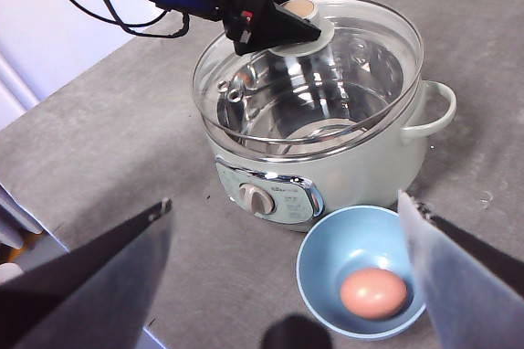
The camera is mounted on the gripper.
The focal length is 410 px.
A grasp on the egg requires a jaw opening of about 0.059 meters.
The actual distance between the plate at [319, 255] and the egg at [374, 292] is close to 0.064 meters.
The depth of the egg is 0.359 meters.
